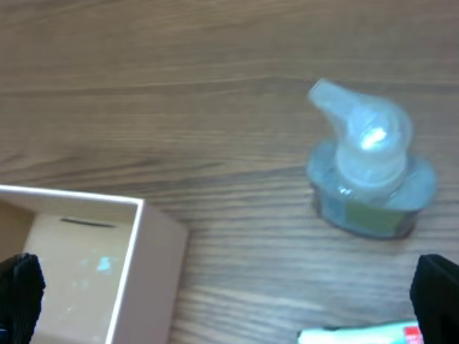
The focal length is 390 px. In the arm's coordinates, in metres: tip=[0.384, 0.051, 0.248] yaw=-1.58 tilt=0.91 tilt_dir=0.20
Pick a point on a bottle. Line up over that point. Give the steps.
Bottle: pixel (374, 183)
Spot straight below the gripper: (302, 312)
Error right in the picture ≈ 0.055 m
Error up in the picture ≈ 0.066 m
Picture right, in the arm's axes = (cos(yaw), sin(yaw)) = (cos(-1.58), sin(-1.58)) = (-0.009, -1.000)
Picture up, in the arm's axes = (-sin(yaw), cos(yaw)) = (1.000, -0.009)
Move = error right * picture right + error up * picture up = 0.055 * (-0.009, -1.000) + 0.066 * (1.000, -0.009) = (0.066, -0.056) m
Target = tip + move = (0.384, 0.051) + (0.066, -0.056) = (0.450, -0.005) m
Length of the move = sqrt(0.066^2 + (-0.056)^2) = 0.087 m
Already lined up (within 0.02 m)? 0.087 >= 0.02, so no
